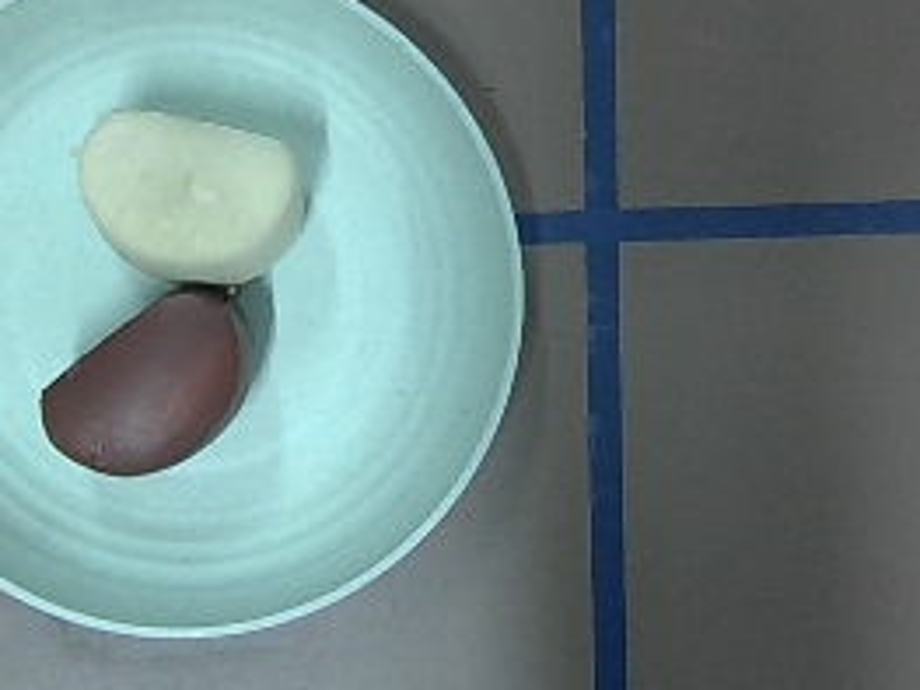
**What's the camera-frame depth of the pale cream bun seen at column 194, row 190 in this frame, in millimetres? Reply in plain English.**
Along the camera's viewing axis, the pale cream bun seen at column 194, row 190 is 449 mm out.

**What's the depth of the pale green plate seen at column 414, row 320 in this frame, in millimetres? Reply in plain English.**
Along the camera's viewing axis, the pale green plate seen at column 414, row 320 is 491 mm out.

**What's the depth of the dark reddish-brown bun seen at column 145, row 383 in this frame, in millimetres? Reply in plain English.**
Along the camera's viewing axis, the dark reddish-brown bun seen at column 145, row 383 is 451 mm out.

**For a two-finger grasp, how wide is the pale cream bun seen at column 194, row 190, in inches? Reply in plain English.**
The real-world width of the pale cream bun seen at column 194, row 190 is close to 2.5 in.

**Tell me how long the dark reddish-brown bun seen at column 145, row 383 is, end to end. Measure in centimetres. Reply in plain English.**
Lengthwise, the dark reddish-brown bun seen at column 145, row 383 comes in at around 6.0 cm.

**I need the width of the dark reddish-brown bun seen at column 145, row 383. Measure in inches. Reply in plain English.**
To grasp the dark reddish-brown bun seen at column 145, row 383, the gripper must open about 1.6 in.

